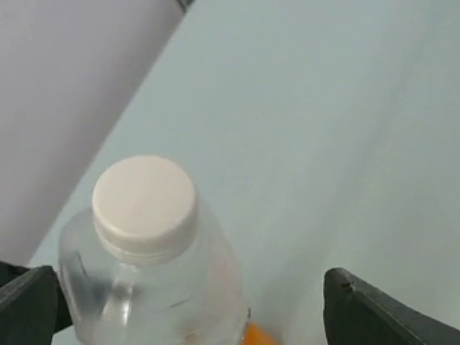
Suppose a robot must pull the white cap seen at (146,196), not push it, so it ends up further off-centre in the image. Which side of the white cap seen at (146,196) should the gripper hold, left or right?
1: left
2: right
1

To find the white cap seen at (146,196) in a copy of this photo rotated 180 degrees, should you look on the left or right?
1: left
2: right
2

